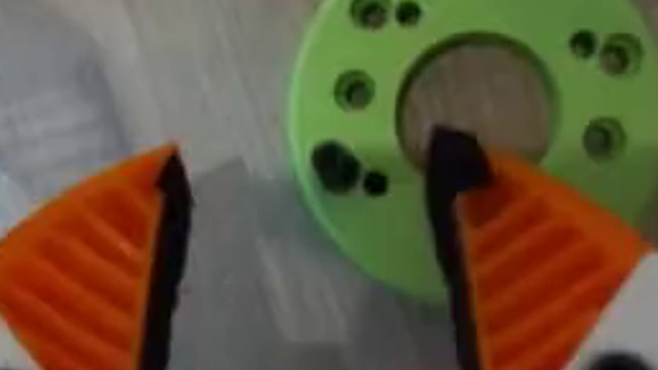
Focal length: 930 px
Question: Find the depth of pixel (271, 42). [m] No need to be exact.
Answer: It's 0.24 metres away.

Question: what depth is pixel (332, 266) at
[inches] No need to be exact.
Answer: I'd say 10 inches.

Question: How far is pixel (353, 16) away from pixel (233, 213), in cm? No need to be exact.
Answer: Estimated: 6 centimetres.

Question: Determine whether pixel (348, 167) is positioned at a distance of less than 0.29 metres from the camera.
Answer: Yes.

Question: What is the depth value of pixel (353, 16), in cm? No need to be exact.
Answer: It's 22 centimetres away.

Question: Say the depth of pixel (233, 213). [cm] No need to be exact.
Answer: About 24 centimetres.

